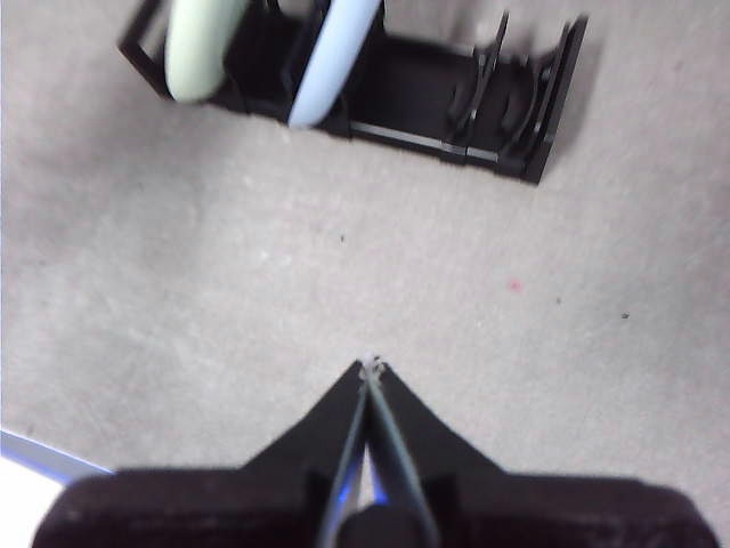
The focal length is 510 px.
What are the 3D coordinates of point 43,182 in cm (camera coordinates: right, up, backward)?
(-34.0, 9.3, -53.1)

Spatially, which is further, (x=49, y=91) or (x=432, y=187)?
(x=49, y=91)

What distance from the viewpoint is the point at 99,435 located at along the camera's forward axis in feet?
1.49

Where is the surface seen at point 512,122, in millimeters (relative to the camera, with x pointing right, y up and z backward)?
(123, 133, -458)

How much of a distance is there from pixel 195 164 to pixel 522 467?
40.6 centimetres

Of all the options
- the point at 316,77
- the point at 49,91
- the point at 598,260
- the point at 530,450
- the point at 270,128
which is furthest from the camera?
the point at 49,91

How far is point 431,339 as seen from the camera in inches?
17.19

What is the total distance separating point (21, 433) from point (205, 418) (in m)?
0.18

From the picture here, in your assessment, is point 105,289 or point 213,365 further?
point 105,289

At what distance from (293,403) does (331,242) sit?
14.6 cm

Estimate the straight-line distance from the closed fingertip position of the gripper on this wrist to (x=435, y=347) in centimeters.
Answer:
30.7

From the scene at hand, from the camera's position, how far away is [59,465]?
456 millimetres

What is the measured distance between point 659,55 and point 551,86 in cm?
15.4

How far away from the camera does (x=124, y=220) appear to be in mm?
506

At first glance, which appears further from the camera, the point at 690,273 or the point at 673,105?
the point at 673,105

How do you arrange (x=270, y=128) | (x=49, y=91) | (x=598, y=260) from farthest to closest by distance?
(x=49, y=91)
(x=270, y=128)
(x=598, y=260)

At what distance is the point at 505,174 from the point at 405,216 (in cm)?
9.7

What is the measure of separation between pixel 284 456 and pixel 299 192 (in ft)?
1.40

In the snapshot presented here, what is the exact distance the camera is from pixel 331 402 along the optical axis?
0.10 meters

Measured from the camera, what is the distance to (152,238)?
1.631 feet

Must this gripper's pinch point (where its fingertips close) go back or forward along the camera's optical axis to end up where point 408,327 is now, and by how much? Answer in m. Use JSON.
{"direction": "forward", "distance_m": 0.308}

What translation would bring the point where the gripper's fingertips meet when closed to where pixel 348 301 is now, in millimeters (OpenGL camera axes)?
(-23, 0, -322)

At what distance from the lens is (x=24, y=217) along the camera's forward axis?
523 mm

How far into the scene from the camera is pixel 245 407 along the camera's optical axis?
0.44 meters

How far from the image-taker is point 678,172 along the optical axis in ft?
1.45

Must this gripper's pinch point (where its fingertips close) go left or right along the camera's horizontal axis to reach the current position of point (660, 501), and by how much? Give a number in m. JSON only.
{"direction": "right", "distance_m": 0.031}

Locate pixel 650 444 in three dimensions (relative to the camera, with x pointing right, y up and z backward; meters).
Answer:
(0.210, -0.131, -0.393)
